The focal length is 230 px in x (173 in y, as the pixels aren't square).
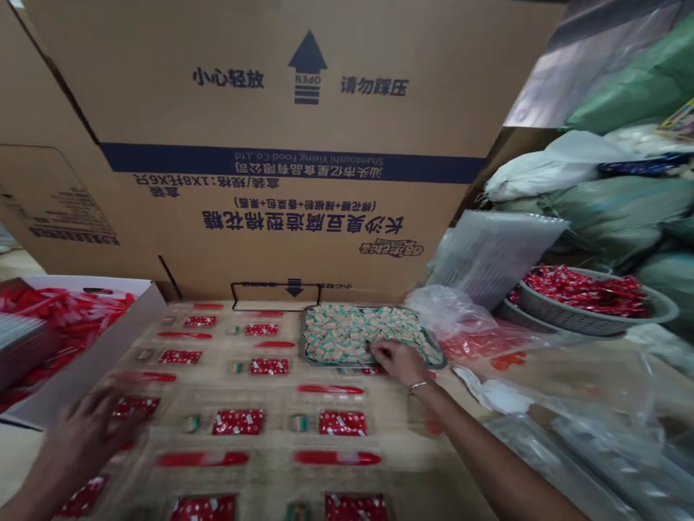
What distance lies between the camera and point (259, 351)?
0.479 meters

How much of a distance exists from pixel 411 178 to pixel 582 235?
886 millimetres

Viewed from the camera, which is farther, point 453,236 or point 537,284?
point 537,284

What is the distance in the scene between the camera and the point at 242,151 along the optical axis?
350 mm

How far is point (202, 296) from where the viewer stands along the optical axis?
0.594 metres

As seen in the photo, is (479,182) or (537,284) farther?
(479,182)

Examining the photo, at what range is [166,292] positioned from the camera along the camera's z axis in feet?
1.752

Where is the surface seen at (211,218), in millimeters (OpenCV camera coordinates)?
(-272, -112, 422)

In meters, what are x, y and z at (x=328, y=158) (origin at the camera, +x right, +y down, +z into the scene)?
(-0.033, -0.226, 0.385)

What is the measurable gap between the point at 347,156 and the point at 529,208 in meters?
1.161

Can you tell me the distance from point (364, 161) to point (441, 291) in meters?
0.408

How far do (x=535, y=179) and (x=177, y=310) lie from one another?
4.987ft

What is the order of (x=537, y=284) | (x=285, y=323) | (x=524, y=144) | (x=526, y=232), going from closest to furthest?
(x=526, y=232)
(x=285, y=323)
(x=537, y=284)
(x=524, y=144)

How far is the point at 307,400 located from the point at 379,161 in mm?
576

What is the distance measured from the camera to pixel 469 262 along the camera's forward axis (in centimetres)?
55.5

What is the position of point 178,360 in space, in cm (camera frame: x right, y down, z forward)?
(-34.7, 27.5, 41.9)

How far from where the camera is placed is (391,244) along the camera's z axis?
0.539 m

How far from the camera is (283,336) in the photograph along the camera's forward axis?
0.533 meters

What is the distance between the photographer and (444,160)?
432mm

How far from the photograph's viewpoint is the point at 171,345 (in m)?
0.455

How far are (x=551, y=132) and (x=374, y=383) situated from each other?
1491 mm

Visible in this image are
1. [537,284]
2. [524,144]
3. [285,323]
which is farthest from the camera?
[524,144]

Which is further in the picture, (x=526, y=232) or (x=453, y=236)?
(x=453, y=236)
